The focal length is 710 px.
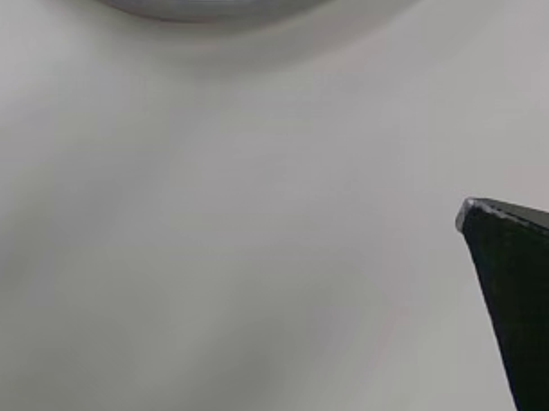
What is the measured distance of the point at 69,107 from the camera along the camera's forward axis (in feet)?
0.59

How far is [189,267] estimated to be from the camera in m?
0.18

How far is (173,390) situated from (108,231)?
0.04 metres

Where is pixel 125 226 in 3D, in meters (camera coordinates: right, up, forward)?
(-0.039, -0.005, 0.177)

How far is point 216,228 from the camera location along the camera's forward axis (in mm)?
183

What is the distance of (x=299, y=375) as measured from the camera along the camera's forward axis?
175 millimetres

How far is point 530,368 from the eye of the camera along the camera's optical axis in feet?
0.30

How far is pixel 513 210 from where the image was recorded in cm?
9.8

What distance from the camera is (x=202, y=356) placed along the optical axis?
17.4 centimetres

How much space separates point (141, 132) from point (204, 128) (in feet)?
0.06

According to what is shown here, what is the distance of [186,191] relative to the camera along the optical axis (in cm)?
18.3

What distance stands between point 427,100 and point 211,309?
0.280 feet

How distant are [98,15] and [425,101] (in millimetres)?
95

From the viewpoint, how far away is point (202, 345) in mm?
175

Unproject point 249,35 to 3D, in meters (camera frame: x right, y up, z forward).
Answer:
(-0.007, 0.048, 0.196)

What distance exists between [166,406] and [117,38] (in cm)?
9.6

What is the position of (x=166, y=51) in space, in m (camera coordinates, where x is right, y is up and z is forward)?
(-0.030, 0.042, 0.189)
